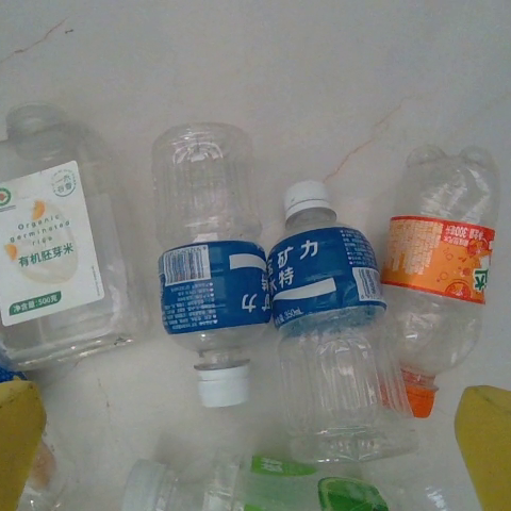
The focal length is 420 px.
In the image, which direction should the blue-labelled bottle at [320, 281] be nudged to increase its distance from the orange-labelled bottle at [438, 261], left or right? Left.
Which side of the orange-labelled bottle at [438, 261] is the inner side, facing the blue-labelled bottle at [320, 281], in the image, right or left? Left.
